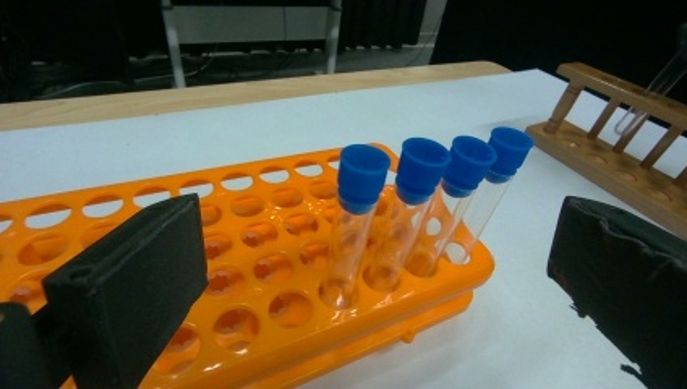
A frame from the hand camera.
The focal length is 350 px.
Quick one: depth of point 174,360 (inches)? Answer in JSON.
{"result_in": 5.0}
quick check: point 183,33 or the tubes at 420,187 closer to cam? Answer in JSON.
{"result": "tubes at 420,187"}
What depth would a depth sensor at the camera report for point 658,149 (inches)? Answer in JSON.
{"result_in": 13.3}
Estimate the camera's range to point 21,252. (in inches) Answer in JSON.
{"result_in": 6.0}
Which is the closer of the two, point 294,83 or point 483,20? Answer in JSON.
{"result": "point 294,83"}
